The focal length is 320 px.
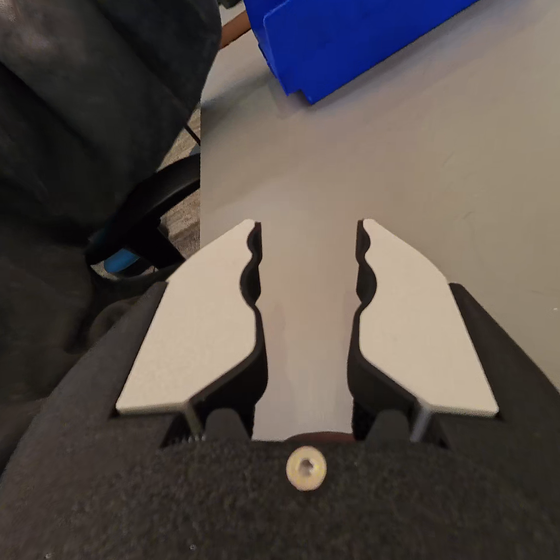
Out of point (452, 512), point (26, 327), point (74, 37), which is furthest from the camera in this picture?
point (74, 37)

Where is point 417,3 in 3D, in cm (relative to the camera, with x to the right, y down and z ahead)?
(13.7, -27.7, 27.9)

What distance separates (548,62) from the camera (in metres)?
0.211

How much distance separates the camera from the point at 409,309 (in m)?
0.082

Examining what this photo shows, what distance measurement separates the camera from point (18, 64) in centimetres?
32.6

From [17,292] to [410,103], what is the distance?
0.400 m

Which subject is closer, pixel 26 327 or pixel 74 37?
pixel 26 327

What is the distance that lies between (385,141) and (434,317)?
0.760ft

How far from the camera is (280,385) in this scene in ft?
0.677

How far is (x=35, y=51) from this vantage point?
0.327 m

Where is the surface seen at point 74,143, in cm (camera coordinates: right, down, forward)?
(-24.1, -16.5, 38.9)

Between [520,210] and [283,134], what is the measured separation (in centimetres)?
25.7

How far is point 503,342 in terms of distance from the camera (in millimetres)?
72

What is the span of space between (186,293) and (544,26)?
35.8cm

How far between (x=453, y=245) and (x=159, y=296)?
0.172 m

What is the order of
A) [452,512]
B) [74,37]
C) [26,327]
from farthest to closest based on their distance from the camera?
[74,37], [26,327], [452,512]

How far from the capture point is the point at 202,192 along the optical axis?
0.377 meters

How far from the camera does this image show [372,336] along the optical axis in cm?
7.6

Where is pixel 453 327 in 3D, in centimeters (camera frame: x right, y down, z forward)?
(4.3, 1.1, 7.6)

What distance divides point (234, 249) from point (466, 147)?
0.679 ft

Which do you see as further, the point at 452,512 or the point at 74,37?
the point at 74,37

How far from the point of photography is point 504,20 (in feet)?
0.841
